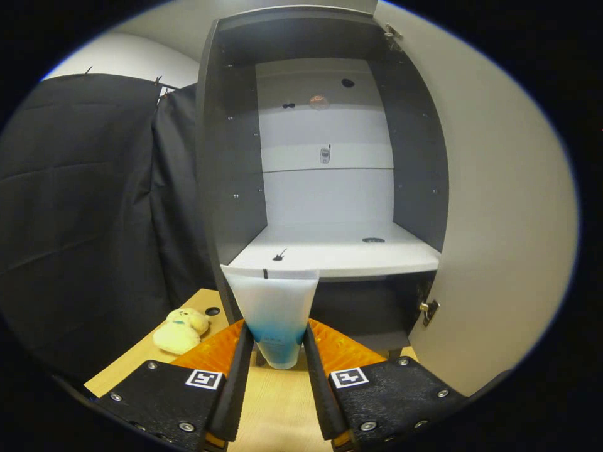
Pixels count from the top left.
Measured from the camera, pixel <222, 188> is 289 mm away.
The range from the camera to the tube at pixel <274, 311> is 101 mm.
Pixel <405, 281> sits 404 mm from the camera.
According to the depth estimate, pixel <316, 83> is 450 mm from the camera.
